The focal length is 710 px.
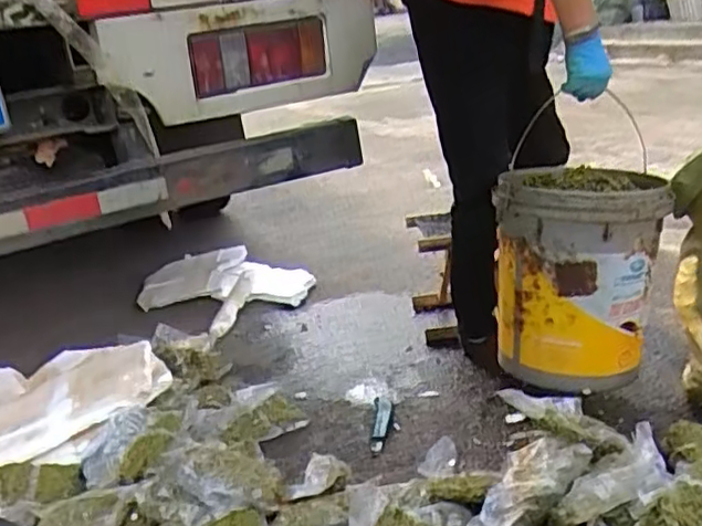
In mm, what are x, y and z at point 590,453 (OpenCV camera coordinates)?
(356, 283, 1054)

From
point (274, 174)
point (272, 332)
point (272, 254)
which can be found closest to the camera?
point (274, 174)

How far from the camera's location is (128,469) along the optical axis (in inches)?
44.98

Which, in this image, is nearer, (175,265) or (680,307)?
(680,307)

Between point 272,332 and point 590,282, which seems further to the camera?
point 272,332

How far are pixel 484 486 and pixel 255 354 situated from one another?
78.3 cm

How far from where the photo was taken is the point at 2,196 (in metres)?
1.345

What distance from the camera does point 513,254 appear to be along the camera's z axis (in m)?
1.322

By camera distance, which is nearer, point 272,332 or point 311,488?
point 311,488

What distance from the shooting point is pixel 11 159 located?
1.393m

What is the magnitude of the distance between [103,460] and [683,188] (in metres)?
1.152

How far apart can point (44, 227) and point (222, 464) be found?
66.6 centimetres

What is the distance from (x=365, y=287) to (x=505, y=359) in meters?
0.815

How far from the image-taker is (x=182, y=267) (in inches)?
84.62

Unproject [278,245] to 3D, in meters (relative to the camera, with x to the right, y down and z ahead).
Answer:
(-0.262, -0.061, 2.531)

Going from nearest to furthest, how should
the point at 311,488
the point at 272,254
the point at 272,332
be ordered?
the point at 311,488 → the point at 272,332 → the point at 272,254

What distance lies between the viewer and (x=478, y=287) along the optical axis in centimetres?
168.2

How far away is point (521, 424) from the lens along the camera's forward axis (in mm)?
1359

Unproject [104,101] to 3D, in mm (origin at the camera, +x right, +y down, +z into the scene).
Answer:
(-499, -328, 1422)

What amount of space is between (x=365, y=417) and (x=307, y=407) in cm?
12.1

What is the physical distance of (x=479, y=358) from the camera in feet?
5.123

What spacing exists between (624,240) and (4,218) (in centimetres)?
112.6

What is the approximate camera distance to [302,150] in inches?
63.97
